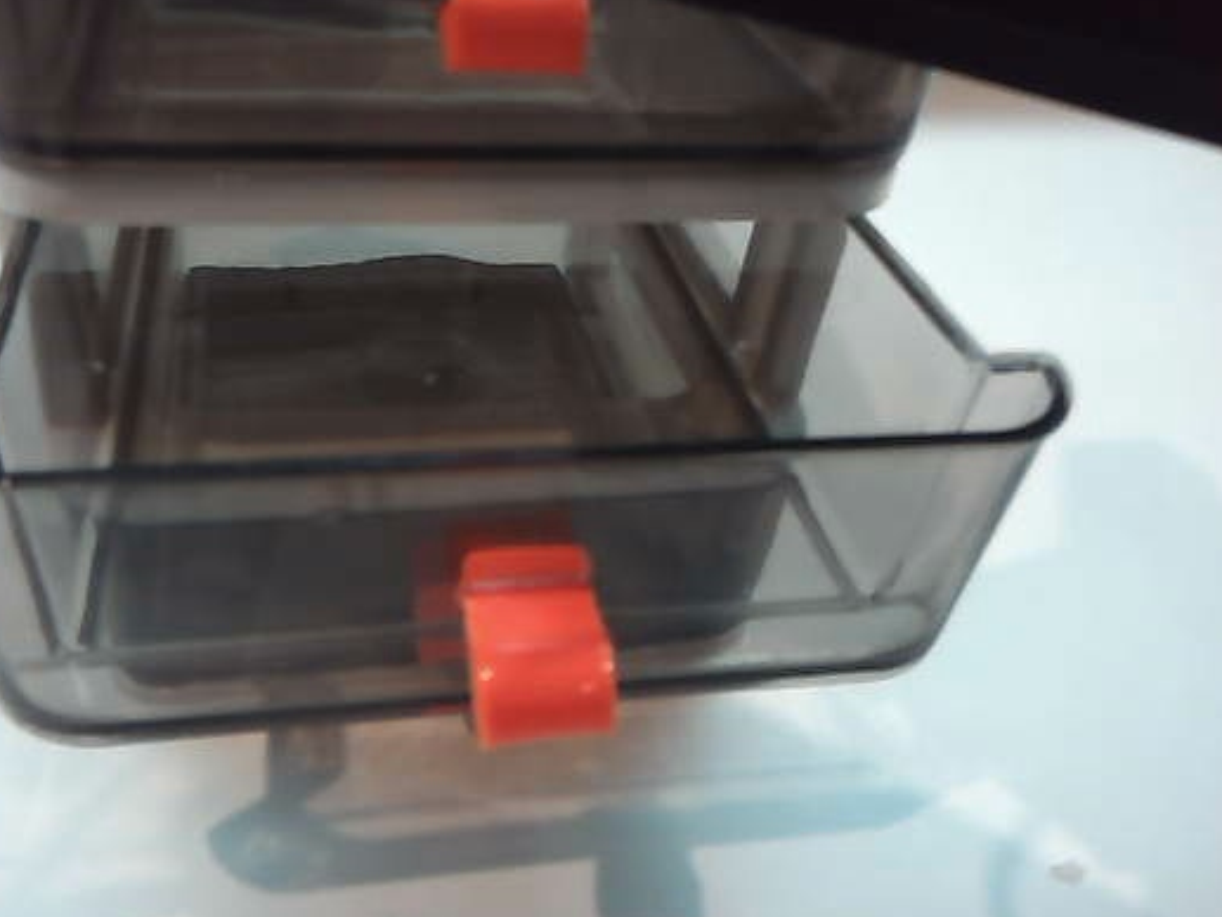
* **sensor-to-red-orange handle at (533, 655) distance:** 11.8 cm.
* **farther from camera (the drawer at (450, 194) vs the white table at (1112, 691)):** The white table.
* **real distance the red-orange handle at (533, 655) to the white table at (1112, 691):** 17.9 cm.
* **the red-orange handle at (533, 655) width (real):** 1.7 cm.
